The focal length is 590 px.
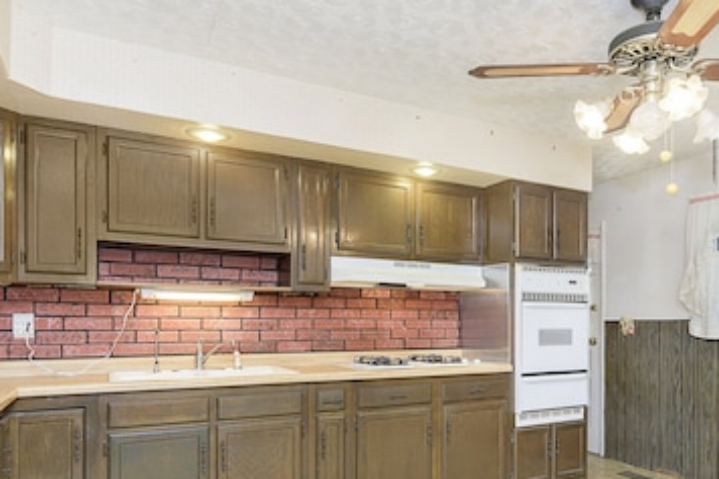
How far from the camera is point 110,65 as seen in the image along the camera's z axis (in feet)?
9.90

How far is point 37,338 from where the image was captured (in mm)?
3309

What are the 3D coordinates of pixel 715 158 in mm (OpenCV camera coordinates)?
(2608, -602, 4030)

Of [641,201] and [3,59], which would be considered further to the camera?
[641,201]

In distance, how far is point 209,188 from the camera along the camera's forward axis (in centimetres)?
341

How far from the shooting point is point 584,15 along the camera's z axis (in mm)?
2464

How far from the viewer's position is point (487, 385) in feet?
11.9

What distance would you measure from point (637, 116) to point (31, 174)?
272 centimetres

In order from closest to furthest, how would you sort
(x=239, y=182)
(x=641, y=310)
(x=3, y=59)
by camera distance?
(x=3, y=59) → (x=239, y=182) → (x=641, y=310)

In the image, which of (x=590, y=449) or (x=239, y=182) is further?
(x=590, y=449)

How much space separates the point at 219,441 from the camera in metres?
2.98

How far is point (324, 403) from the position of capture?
10.5ft

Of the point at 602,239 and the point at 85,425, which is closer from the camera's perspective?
the point at 85,425

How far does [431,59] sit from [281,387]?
1817 mm

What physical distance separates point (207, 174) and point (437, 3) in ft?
5.15

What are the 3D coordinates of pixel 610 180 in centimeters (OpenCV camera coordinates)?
(224, -52, 503)

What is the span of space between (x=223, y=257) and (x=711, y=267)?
3342mm

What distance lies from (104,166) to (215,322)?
1.01m

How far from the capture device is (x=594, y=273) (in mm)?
5026

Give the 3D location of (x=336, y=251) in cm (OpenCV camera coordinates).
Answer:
(-11, 9, 362)

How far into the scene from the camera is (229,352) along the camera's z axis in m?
3.64

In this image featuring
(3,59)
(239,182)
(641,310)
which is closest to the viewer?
(3,59)

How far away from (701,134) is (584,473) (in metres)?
2.69
